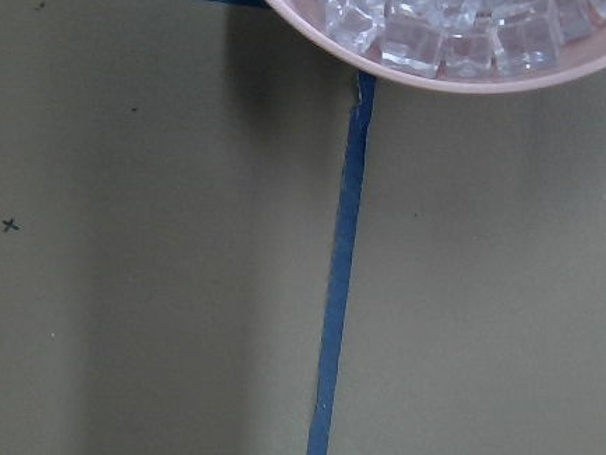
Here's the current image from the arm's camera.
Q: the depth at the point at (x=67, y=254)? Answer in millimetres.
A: 345 mm.
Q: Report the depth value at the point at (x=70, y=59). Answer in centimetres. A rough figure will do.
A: 34 cm.
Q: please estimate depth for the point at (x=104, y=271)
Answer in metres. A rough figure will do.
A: 0.34 m.
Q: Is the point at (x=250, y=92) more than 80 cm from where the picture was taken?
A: No.
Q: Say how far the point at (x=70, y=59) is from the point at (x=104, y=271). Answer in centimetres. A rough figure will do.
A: 11 cm.
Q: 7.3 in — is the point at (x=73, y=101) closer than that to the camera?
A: No.
